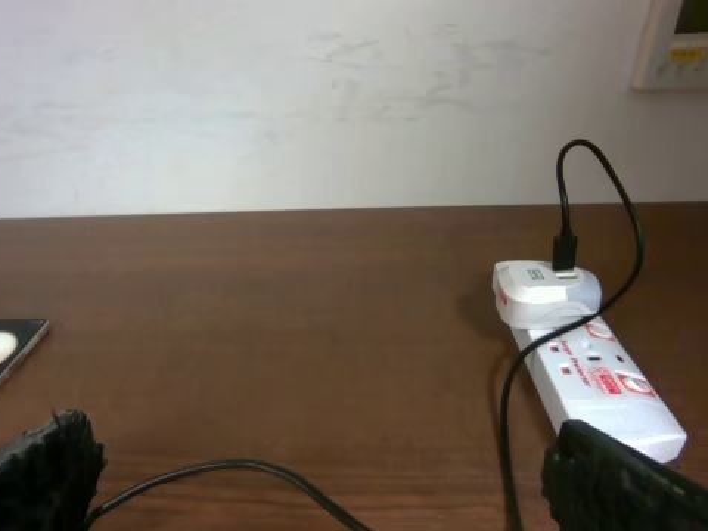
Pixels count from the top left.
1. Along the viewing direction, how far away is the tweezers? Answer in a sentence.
I'd need a view that shows the tweezers, and this one doesn't.
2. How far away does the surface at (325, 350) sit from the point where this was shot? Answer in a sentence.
The distance from the camera to the surface at (325, 350) is 38.0 centimeters.
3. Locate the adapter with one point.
(545, 298)
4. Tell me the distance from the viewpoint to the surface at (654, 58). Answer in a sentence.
Measured from the camera, the surface at (654, 58) is 53.3 centimeters away.
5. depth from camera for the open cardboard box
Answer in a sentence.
No open cardboard box in view, so I can't say.
